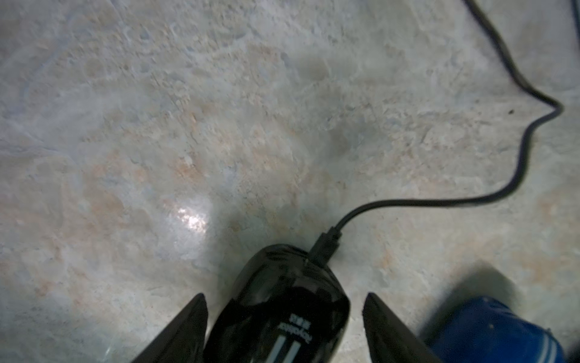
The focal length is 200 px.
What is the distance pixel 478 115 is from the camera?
107 millimetres

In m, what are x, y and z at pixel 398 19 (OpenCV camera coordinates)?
(0.054, -0.074, 0.097)

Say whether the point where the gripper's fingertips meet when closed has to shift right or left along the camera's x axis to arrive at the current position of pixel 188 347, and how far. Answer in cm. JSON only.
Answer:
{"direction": "left", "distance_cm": 3.6}

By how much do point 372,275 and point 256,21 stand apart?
5.29 inches

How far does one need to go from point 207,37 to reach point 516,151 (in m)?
0.170

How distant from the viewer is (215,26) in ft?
0.297

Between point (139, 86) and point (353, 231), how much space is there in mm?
123

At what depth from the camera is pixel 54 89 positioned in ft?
0.296

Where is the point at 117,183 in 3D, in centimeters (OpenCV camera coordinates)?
(-8.0, -0.1, 9.7)

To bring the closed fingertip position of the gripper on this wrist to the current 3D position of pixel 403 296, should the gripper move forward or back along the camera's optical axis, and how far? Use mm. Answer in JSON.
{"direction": "forward", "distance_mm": 24}

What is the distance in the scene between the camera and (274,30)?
0.303ft

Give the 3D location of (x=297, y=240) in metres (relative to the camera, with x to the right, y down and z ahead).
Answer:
(0.006, 0.027, 0.108)

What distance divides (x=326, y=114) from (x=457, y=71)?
7.1 cm

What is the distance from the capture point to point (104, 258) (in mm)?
101

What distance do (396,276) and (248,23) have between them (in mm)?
145

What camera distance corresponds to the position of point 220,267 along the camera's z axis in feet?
0.347

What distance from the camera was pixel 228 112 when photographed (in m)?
0.096

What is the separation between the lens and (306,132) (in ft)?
0.329

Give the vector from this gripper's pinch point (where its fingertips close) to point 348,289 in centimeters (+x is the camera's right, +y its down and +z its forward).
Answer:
(3.5, 0.4, 2.0)

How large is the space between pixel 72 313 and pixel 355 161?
16.3cm

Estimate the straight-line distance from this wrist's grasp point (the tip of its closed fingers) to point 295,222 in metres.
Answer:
0.035

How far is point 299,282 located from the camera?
3.22 inches
